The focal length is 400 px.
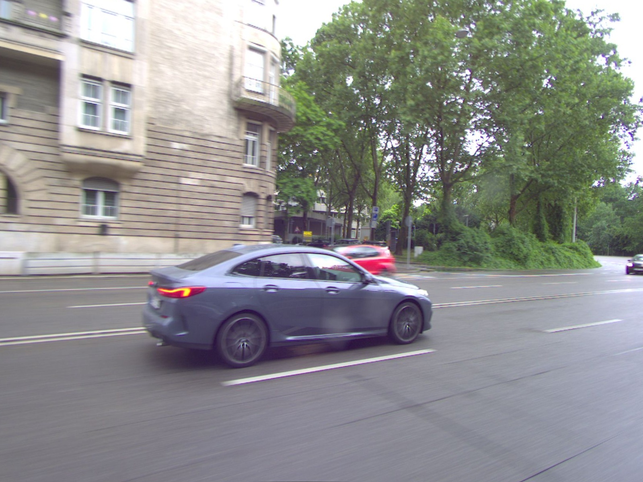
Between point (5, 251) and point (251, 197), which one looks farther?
point (251, 197)

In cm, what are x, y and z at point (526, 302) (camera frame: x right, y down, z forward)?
(540, 155, 1067)

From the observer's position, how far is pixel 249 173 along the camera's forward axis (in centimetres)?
1997

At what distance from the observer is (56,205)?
15.5m

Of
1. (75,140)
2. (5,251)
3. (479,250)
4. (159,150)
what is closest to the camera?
(5,251)

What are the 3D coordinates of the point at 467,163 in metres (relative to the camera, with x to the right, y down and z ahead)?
(11.08, -5.66, 30.64)

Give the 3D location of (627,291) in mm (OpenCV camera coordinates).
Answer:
(10352, 1657, 13887)

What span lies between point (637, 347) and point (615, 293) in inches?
337

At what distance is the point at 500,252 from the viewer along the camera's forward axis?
1288 inches

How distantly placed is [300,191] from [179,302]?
23063mm

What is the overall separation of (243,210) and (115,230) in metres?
6.09

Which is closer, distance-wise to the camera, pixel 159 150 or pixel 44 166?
pixel 44 166

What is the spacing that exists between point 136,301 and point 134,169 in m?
14.2

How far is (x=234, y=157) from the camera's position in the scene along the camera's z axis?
19.5 m

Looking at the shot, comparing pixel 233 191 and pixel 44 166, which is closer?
pixel 44 166

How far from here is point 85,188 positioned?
16.7m

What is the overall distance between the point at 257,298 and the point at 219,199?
1525cm

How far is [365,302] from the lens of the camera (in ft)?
19.5

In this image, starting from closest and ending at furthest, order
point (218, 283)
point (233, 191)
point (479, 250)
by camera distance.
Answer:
point (218, 283)
point (233, 191)
point (479, 250)

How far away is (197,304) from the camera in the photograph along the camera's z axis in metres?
4.34

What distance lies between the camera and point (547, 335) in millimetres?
6883

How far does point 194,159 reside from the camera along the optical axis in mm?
18417

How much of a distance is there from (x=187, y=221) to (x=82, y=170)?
4.71 m
